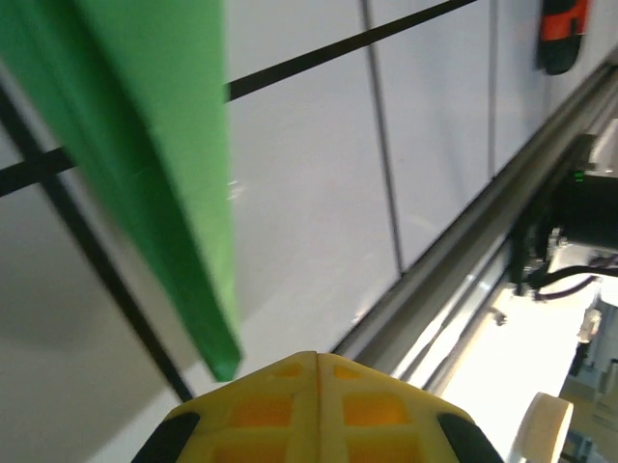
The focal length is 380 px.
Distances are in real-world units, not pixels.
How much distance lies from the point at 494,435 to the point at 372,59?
0.425 metres

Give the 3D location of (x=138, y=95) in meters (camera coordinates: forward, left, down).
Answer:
(0.072, 0.032, -0.026)

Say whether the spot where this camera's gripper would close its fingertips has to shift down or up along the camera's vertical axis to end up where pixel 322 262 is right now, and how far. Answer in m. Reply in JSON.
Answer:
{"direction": "up", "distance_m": 0.024}

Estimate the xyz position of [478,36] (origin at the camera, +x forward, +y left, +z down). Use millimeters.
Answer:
(176, -80, -92)

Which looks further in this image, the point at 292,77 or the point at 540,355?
the point at 540,355

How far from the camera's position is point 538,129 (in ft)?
0.910

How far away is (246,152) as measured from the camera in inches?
3.87

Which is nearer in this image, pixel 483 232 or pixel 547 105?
pixel 483 232

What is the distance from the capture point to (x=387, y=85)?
135 millimetres

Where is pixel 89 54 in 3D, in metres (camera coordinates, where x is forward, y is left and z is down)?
(0.065, 0.038, -0.031)

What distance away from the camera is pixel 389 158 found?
0.145m

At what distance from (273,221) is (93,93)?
0.056 m

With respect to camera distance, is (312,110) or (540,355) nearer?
(312,110)

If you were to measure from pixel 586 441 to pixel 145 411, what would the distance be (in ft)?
11.978

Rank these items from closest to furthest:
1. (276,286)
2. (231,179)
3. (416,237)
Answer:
1. (231,179)
2. (276,286)
3. (416,237)

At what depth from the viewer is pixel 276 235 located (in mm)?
112

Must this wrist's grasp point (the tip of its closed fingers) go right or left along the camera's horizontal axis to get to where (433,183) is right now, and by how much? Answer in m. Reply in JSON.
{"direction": "right", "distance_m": 0.056}

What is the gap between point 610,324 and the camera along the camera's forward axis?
1089mm

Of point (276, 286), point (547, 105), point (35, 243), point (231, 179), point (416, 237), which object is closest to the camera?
point (35, 243)

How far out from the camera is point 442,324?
22.2cm

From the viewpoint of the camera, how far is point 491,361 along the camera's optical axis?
12.41 inches

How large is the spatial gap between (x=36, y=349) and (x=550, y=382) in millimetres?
750

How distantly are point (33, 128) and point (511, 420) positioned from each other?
538 millimetres

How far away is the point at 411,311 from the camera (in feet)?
0.612

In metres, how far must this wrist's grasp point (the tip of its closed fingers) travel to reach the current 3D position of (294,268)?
0.036

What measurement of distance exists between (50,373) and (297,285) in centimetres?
6.9

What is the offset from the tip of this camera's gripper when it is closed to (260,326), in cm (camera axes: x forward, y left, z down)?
(2.1, 1.6, -0.6)
